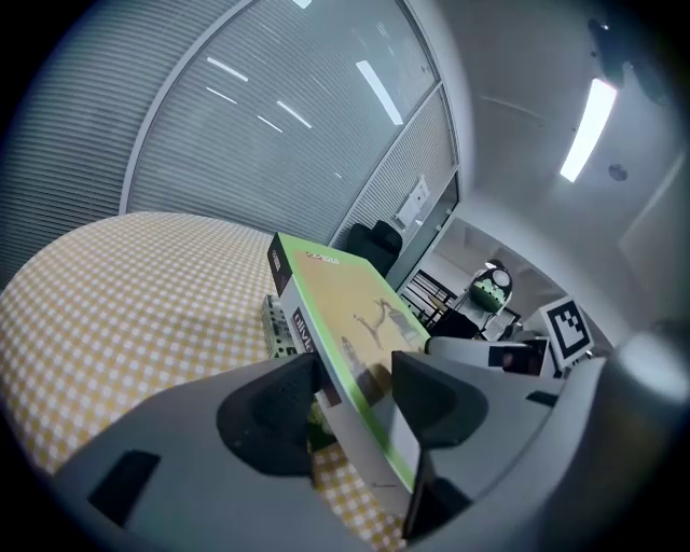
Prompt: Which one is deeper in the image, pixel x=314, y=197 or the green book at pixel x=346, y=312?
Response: pixel x=314, y=197

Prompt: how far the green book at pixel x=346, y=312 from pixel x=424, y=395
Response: 0.073 m

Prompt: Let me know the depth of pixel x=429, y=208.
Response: 1.739 m

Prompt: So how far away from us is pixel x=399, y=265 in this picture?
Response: 2.662 m

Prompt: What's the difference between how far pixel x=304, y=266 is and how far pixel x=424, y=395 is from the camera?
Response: 0.061 m

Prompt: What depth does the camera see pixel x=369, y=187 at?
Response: 1.017 m

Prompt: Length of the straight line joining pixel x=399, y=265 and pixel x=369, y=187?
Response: 1.855 m

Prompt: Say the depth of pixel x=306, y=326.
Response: 0.102 m

